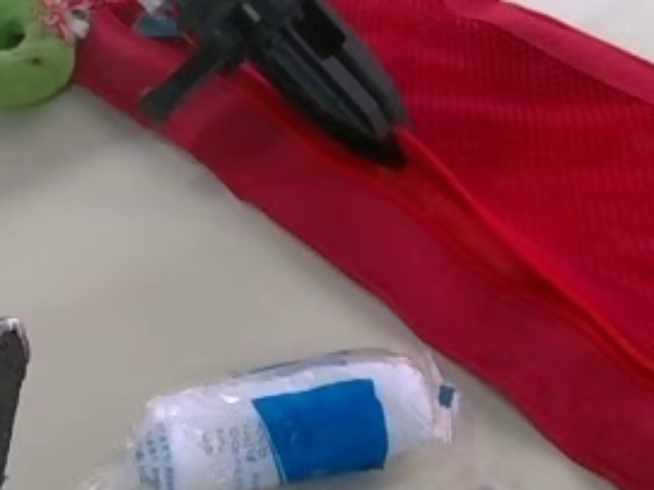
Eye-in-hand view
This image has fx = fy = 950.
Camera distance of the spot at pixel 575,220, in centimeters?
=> roughly 35.5 centimeters
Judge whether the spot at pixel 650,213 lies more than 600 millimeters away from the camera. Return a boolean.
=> false
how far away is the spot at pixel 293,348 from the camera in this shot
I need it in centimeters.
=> roughly 32.0 centimeters
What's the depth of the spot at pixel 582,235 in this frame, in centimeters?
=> roughly 34.9 centimeters
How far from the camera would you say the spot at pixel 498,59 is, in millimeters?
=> roughly 428 millimeters
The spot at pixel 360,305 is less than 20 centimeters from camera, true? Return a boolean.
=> false
